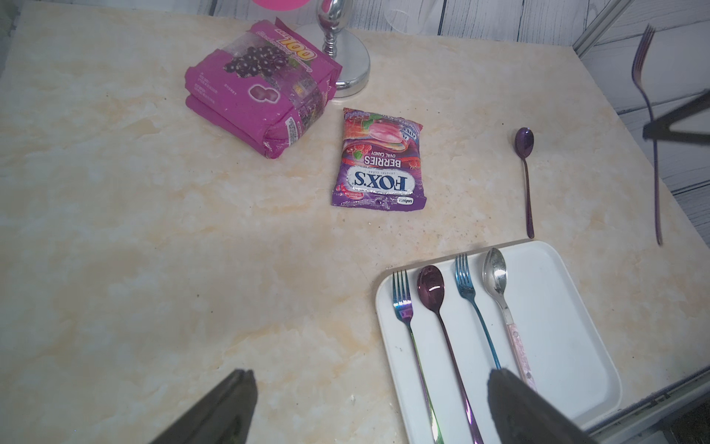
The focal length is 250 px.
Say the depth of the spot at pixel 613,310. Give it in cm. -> 37.7
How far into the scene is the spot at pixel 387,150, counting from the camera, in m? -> 0.346
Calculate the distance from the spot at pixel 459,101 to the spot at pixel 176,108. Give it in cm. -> 46.3
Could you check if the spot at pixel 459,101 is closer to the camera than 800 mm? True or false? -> true
